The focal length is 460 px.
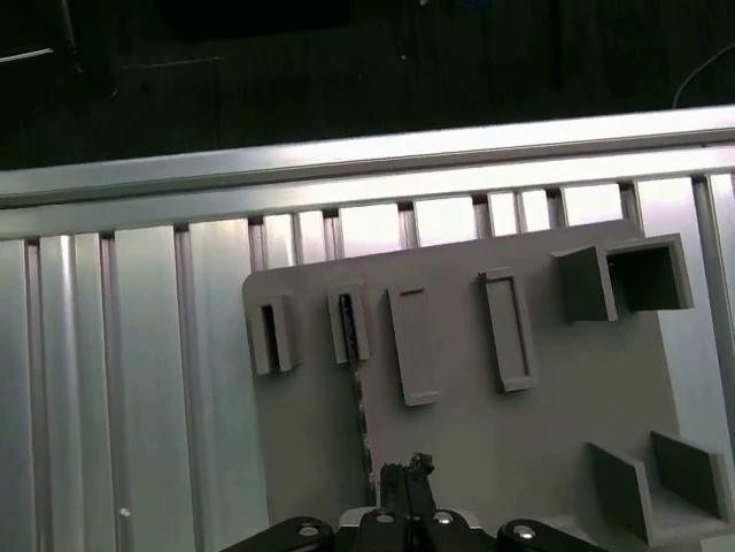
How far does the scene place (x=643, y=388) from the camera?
229mm

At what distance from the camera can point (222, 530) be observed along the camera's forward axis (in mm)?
229

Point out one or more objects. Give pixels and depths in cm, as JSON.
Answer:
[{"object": "grey holder", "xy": [551, 414], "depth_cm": 22.7}]

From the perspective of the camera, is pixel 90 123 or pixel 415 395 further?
pixel 90 123

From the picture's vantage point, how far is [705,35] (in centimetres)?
110.4

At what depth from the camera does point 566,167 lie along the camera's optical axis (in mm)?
242

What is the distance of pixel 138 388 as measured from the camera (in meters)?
0.232

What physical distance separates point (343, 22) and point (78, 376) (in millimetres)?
1070

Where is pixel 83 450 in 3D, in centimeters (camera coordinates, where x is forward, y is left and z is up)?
(23.0, 14.4, -8.6)

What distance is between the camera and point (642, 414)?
0.746 ft

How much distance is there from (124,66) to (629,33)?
3.972 feet

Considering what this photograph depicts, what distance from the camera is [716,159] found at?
0.244 meters

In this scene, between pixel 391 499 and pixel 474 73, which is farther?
pixel 474 73

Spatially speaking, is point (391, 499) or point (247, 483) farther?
point (247, 483)

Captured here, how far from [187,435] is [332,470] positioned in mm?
76

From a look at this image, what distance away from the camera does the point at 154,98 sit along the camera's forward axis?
105.0 centimetres

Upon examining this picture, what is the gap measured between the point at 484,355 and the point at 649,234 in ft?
0.366

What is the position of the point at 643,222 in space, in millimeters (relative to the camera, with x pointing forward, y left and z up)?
(241, -148, 32)
